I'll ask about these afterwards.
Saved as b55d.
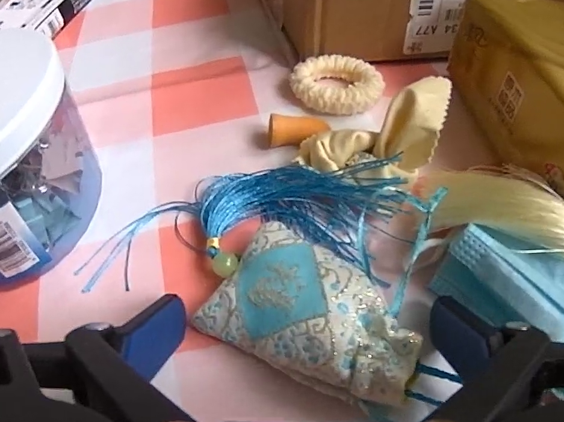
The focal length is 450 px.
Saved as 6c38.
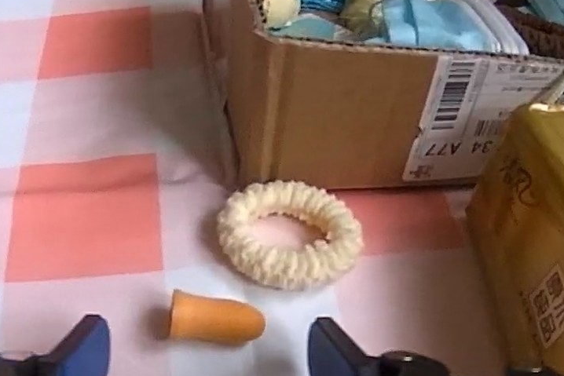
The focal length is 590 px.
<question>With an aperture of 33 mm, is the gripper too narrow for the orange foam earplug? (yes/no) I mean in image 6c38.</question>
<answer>No</answer>
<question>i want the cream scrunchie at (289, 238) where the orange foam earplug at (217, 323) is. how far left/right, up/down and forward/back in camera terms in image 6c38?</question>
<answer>Left: 26 mm, then down: 23 mm, then back: 32 mm</answer>
